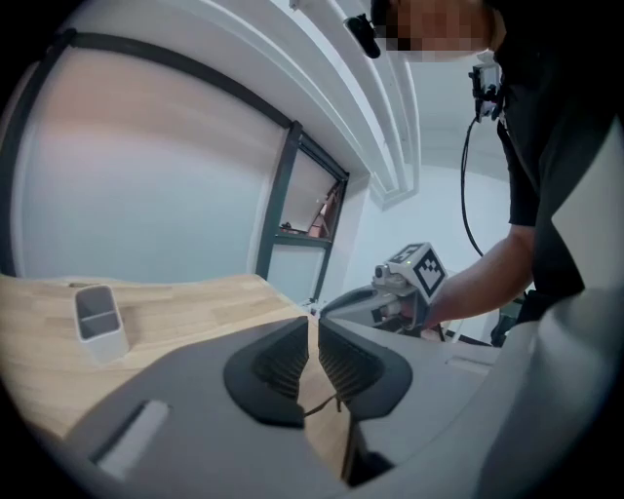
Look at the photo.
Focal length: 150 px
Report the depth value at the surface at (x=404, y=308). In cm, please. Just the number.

17.9

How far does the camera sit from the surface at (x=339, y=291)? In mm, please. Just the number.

1808

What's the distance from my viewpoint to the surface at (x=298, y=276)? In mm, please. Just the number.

1628

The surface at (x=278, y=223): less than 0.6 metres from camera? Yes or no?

no

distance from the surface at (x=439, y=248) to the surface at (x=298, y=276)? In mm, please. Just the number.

2238

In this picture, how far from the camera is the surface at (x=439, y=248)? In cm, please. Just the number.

191.8

